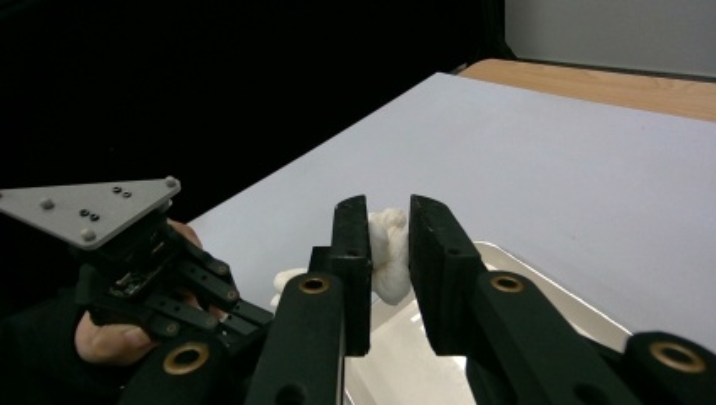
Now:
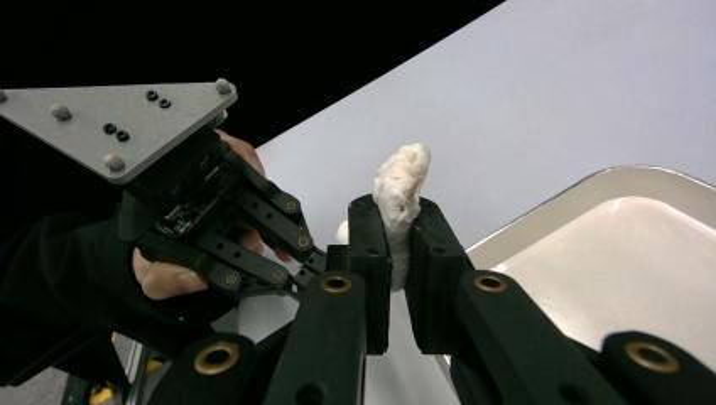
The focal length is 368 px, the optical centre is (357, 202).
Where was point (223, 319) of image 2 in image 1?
hidden
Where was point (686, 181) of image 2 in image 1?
[502, 252]
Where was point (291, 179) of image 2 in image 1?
[225, 252]
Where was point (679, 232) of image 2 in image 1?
hidden
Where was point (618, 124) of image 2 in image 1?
[472, 205]
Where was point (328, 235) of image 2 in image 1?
[258, 304]
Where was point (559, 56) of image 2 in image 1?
[436, 148]
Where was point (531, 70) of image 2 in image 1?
[416, 158]
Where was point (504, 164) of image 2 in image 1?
hidden
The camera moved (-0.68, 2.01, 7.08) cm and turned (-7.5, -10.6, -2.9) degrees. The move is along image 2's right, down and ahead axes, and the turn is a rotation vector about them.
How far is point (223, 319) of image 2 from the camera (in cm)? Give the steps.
In image 1: hidden, so can't triangulate
Estimated depth ≈ 29.2 cm
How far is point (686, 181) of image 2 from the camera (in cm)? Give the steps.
In image 1: (502, 252)
Lens distortion: small
Without the rotation = (502, 252) rotated by (7.5, 10.6, 2.9) degrees = (584, 216)
Disparity in x = 584 - 686 = -102 px
Pixels from centre = 584 - 357 = 227 px
Depth = (focal length · move right - pixels from centre · move ahead) / disparity = (368 · (-0.68) - 227 · 7.08) / (-102) = (-250.24 - 1607.16) / (-102) = -1857.4 / (-102) = 18.2 cm
